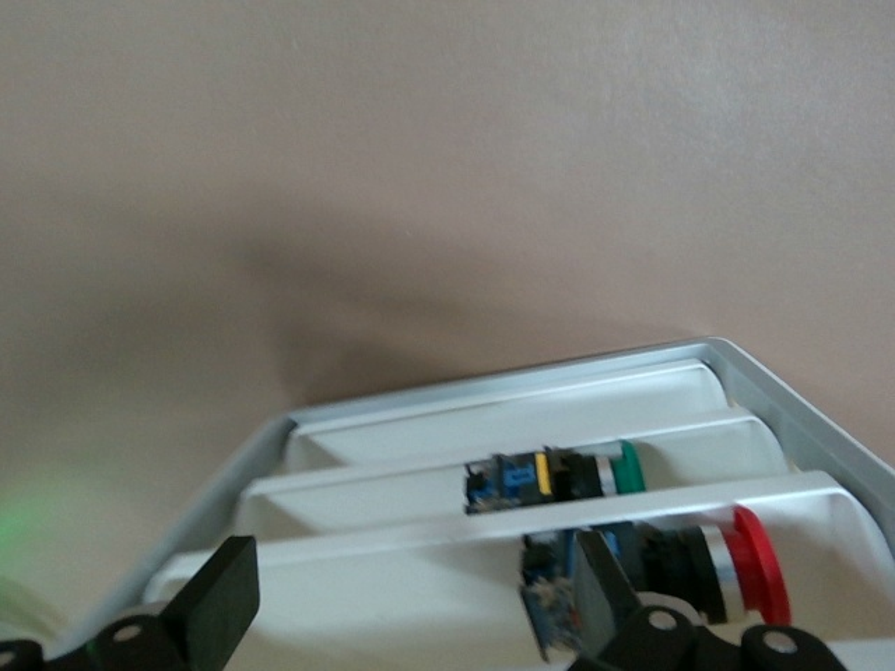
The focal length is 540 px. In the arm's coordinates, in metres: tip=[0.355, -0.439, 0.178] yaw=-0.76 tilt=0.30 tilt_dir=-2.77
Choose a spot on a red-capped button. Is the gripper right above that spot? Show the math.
Red-capped button: at (698, 565)
Where the gripper would land: (471, 340)
Error right in the picture ~ 0.084 m
Error up in the picture ~ -0.004 m
Picture right, in the arm's axes = (cos(yaw), sin(yaw)) = (cos(-0.76), sin(-0.76)) = (0.725, -0.689)
Picture up, in the arm's axes = (-sin(yaw), cos(yaw)) = (0.689, 0.725)
Move = error right * picture right + error up * picture up = 0.084 * (0.725, -0.689) + (-0.004) * (0.689, 0.725) = (0.058, -0.061) m
New position = tip + move = (0.355, -0.439) + (0.058, -0.061) = (0.413, -0.500) m
Distance to move = sqrt(0.058**2 + (-0.061)**2) = 0.084 m
Lined up (within 0.02 m)? 0.084 >= 0.02, so no
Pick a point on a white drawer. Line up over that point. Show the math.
White drawer: at (420, 559)
Where the gripper would land: (471, 340)
Error right in the picture ~ -0.003 m
Error up in the picture ~ -0.021 m
Picture right, in the arm's axes = (cos(yaw), sin(yaw)) = (cos(-0.76), sin(-0.76)) = (0.725, -0.689)
Picture up, in the arm's axes = (-sin(yaw), cos(yaw)) = (0.689, 0.725)
Move = error right * picture right + error up * picture up = -0.003 * (0.725, -0.689) + (-0.021) * (0.689, 0.725) = (-0.017, -0.013) m
New position = tip + move = (0.355, -0.439) + (-0.017, -0.013) = (0.338, -0.452) m
Distance to move = sqrt((-0.017)**2 + (-0.013)**2) = 0.021 m
Already lined up (within 0.02 m)? 0.021 >= 0.02, so no
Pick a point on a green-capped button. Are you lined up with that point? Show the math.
Green-capped button: at (560, 478)
Where the gripper would land: (471, 340)
Error right in the picture ~ 0.048 m
Error up in the picture ~ -0.018 m
Picture right, in the arm's axes = (cos(yaw), sin(yaw)) = (cos(-0.76), sin(-0.76)) = (0.725, -0.689)
Picture up, in the arm's axes = (-sin(yaw), cos(yaw)) = (0.689, 0.725)
Move = error right * picture right + error up * picture up = 0.048 * (0.725, -0.689) + (-0.018) * (0.689, 0.725) = (0.022, -0.046) m
New position = tip + move = (0.355, -0.439) + (0.022, -0.046) = (0.377, -0.485) m
Distance to move = sqrt(0.022**2 + (-0.046)**2) = 0.051 m
Lined up (within 0.02 m)? 0.051 >= 0.02, so no
